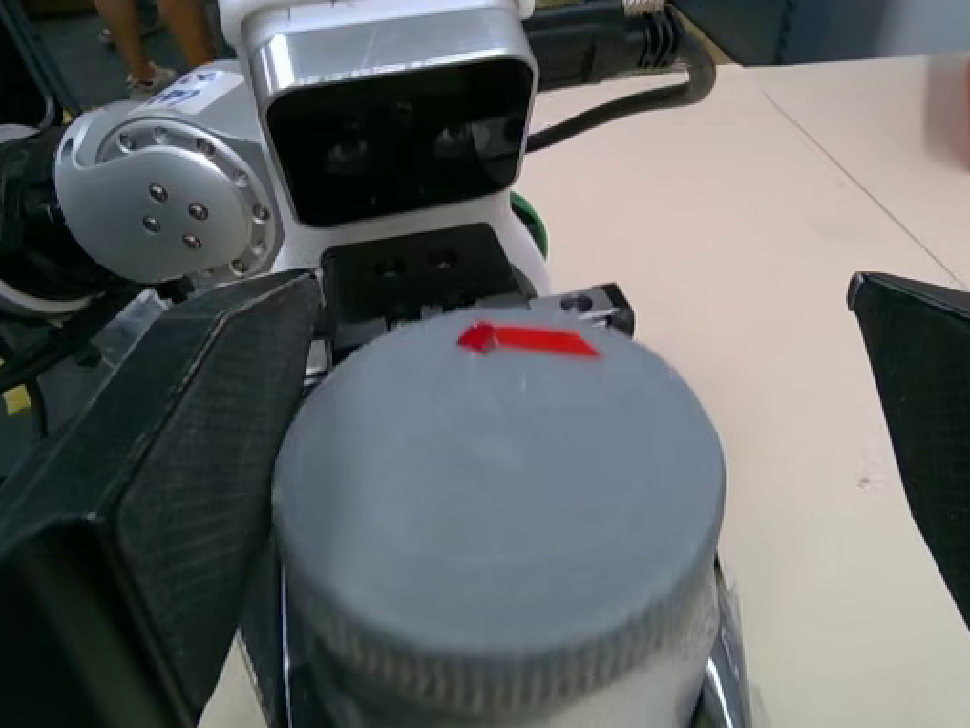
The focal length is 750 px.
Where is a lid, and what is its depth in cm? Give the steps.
Location: (499, 478)
Endpoints: (274, 522), (720, 522)
Size in pixels = 720 − 274 = 446 px
Physical size ≈ 4.4 cm
Distance = focal length × physical size ÷ size in pixels = 750 × 4.4 ÷ 446 = 7.4 cm
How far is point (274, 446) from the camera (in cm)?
8.0
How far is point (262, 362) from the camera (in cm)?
7.6
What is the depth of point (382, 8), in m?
0.111
